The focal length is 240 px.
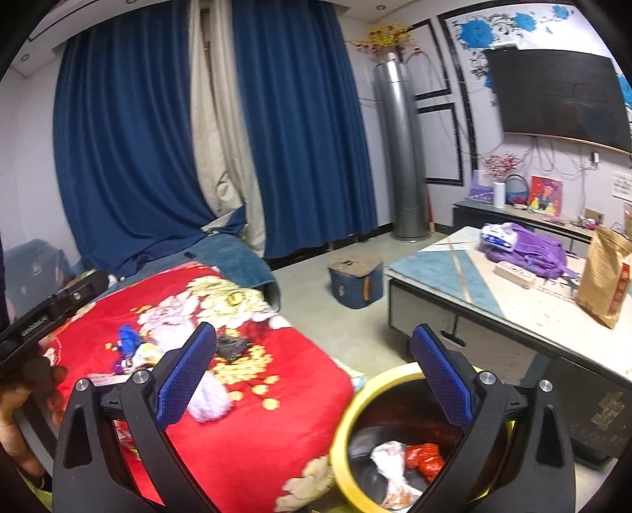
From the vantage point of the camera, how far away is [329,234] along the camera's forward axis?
2.18m

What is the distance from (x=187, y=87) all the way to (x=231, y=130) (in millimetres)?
515

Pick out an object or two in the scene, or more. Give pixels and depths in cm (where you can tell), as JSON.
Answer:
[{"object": "yellow bin", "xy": [348, 426], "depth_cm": 26.3}, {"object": "purple bag", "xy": [529, 252]}]

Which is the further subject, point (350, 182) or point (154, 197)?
point (350, 182)

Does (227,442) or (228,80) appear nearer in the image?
(227,442)

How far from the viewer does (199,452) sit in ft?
0.57

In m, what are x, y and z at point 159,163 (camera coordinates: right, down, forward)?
(-1.114, -0.687, 1.390)

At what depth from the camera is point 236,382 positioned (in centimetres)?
27.3

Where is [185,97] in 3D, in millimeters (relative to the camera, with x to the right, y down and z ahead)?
(-925, -1163, 1267)

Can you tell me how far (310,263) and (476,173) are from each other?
1.70 metres

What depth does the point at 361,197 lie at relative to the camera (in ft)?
7.10

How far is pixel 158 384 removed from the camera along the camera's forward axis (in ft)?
0.20

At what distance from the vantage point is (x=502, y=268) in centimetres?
63.0

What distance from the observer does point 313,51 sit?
5.182ft

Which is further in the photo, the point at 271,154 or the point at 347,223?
the point at 347,223

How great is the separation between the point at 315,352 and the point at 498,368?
0.60 metres

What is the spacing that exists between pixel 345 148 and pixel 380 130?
1.741 ft

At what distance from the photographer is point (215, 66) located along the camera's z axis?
128.0 centimetres
